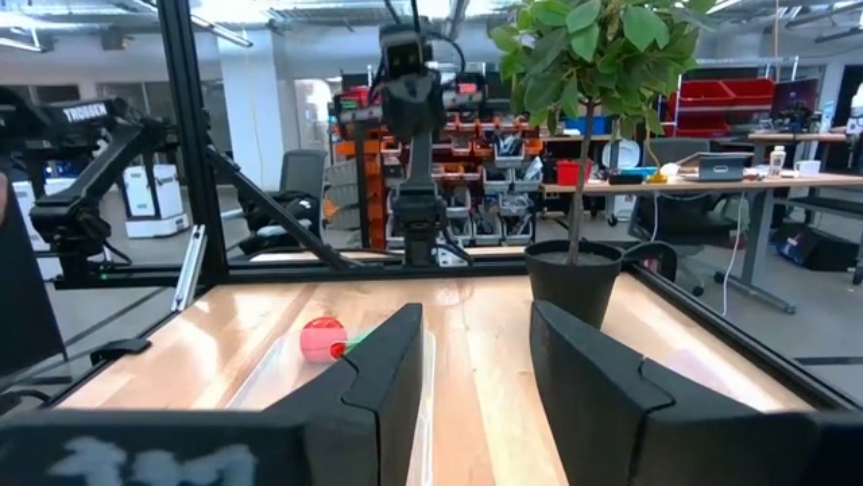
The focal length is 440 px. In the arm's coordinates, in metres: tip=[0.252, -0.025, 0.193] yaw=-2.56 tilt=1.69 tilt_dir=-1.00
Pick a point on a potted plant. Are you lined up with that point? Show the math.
Potted plant: at (598, 53)
Where the gripper would land if lowered straight down: below the picture
Error right in the picture: about 0.141 m
Error up in the picture: about 0.317 m
Picture right, in the arm's axes = (cos(yaw), sin(yaw)) = (cos(-2.56), sin(-2.56)) = (-0.836, -0.549)
Picture up, in the arm's axes = (-sin(yaw), cos(yaw)) = (0.549, -0.836)
Move = error right * picture right + error up * picture up = 0.141 * (-0.836, -0.549) + 0.317 * (0.549, -0.836) = (0.056, -0.342) m
Target = tip + move = (0.252, -0.025) + (0.056, -0.342) = (0.308, -0.367) m
Length of the move = sqrt(0.056^2 + (-0.342)^2) = 0.347 m
Lined up (within 0.02 m)? 0.347 >= 0.02, so no
